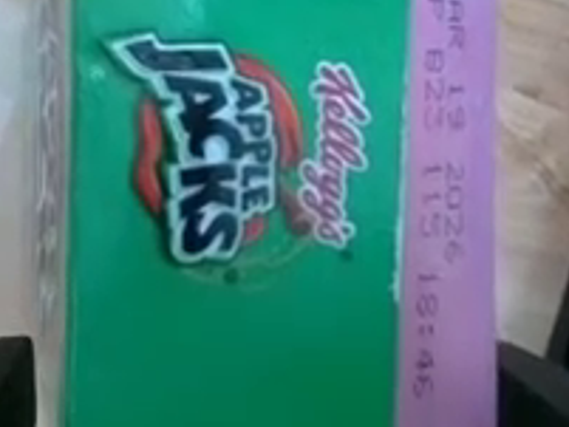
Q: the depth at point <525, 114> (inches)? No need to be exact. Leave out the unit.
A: 9
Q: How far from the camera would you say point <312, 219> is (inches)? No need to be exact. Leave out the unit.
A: 3
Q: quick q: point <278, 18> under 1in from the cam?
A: Nope
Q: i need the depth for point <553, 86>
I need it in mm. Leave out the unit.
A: 232
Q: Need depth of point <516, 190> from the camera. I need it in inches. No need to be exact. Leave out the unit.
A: 9
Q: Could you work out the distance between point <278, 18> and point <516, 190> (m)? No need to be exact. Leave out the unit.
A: 0.16
